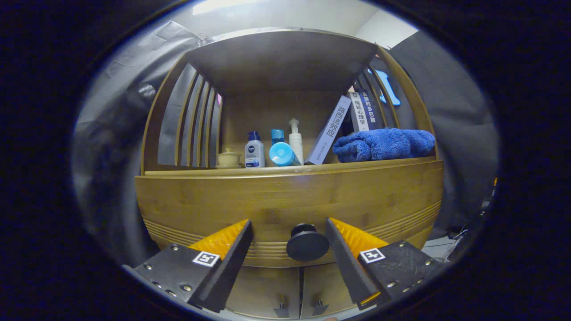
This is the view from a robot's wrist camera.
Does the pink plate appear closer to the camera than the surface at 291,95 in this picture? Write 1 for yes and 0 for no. The camera can't see the pink plate from here.
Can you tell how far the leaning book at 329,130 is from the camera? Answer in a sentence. The leaning book at 329,130 sits about 39.2 cm away.
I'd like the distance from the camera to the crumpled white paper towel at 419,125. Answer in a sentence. This photo doesn't show any crumpled white paper towel.
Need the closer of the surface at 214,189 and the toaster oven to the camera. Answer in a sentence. I don't see a toaster oven.
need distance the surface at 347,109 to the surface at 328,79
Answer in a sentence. I get 19.4 cm.
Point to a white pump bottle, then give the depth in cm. 295,140, 50.6 cm
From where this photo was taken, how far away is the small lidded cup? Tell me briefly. Close to 46.2 cm.
